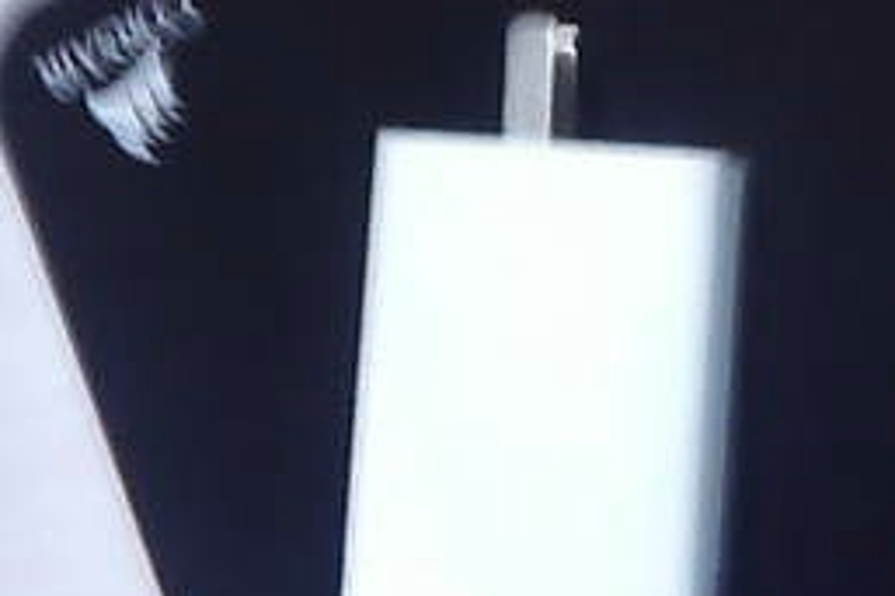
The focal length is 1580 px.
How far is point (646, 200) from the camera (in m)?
0.196
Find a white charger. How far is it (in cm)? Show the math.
Location: (545, 381)
Edge pixels: (353, 479), (718, 506)
Span in pixels = sqrt((718 - 353)^2 + (506 - 479)^2) = 366 px
Real span: about 4.6 cm
Depth = focal length * real span / span in pixels = 1580 * 4.6 / 366 = 19.9 cm
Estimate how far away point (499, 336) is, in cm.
20.1
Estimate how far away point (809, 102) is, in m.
0.221
